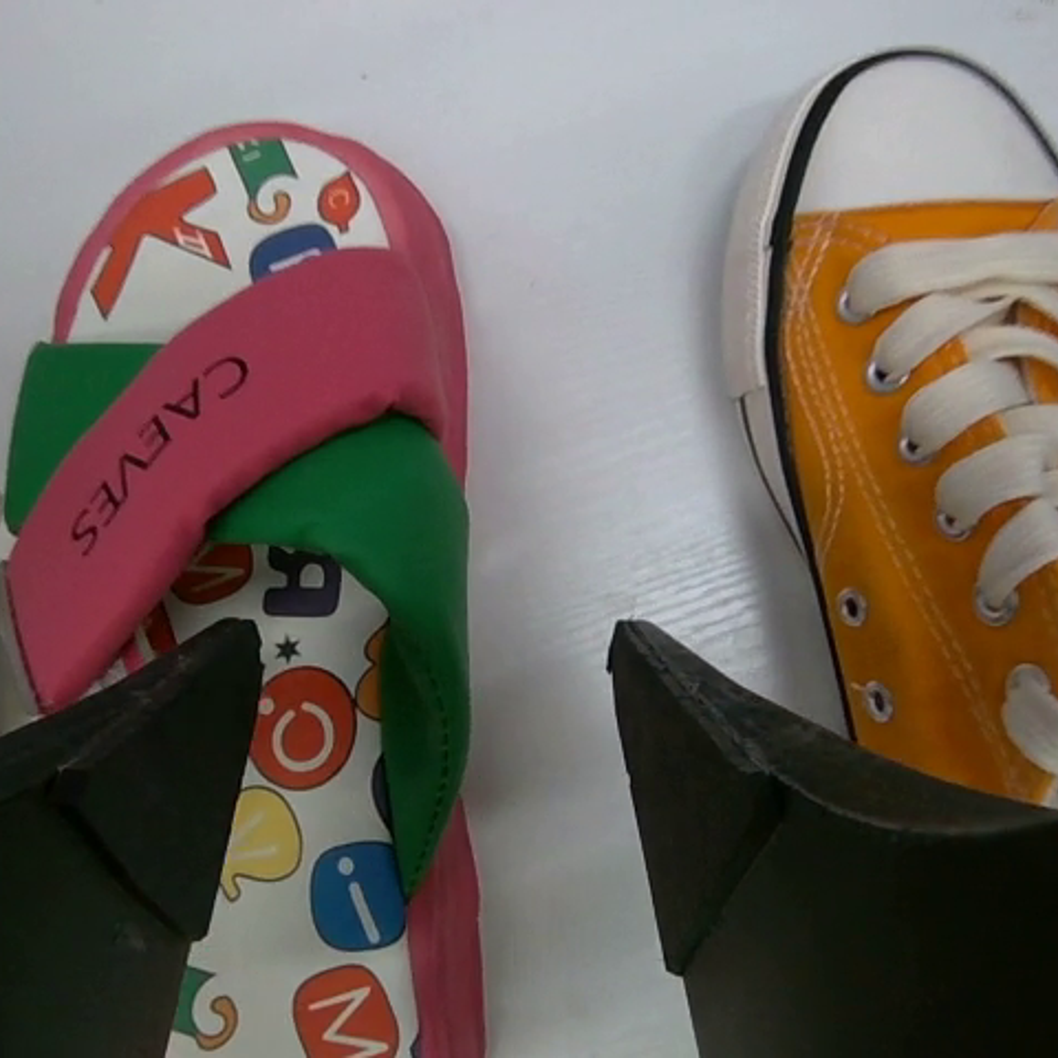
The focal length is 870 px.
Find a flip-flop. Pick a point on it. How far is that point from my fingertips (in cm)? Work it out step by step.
Where the fingertips would meet: at (432, 635), depth ≈ 14.9 cm
Flip-flop: at (236, 369), depth ≈ 15.4 cm
Ahead = object depth − fingertip depth = 15.4 − 14.9 = 0.5 cm
Right of the fingertips ≈ -3.5 cm
Down from the fingertips ≈ -4.7 cm
Total distance = √(ahead² + right² + down²) = √(0.5² + (-3.5)² + (-4.7)²) = 5.9 cm
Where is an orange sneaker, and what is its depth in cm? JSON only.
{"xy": [929, 358], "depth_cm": 16.7}
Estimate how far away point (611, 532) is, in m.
0.223
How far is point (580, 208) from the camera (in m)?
0.238
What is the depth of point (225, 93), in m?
0.253
